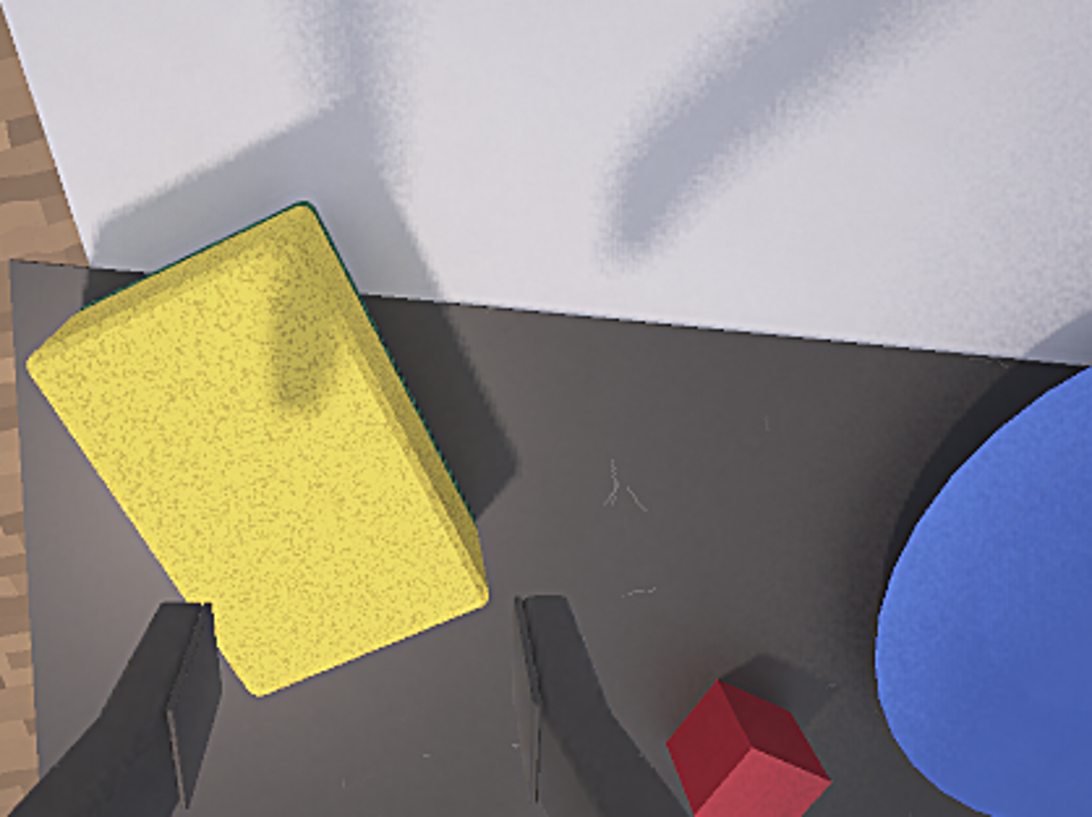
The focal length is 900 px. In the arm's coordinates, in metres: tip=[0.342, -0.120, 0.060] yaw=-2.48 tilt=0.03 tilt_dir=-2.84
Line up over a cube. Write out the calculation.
Cube: at (745, 763)
Where the gripper would land: (370, 490)
Offset right in the picture ≈ 0.103 m
Offset up in the picture ≈ -0.097 m
Picture right, in the arm's axes = (cos(yaw), sin(yaw)) = (cos(-2.48), sin(-2.48)) = (-0.789, -0.614)
Picture up, in the arm's axes = (-sin(yaw), cos(yaw)) = (0.614, -0.789)
Move = offset right · picture right + offset up · picture up = 0.103 · (-0.789, -0.614) + (-0.097) · (0.614, -0.789) = (-0.141, 0.013) m
Target = tip + move = (0.342, -0.120) + (-0.141, 0.013) = (0.201, -0.107) m
Distance to move = √((-0.141)² + 0.013²) = 0.142 m
Lined up already (within 0.02 m)? 0.142 ≥ 0.02, so no
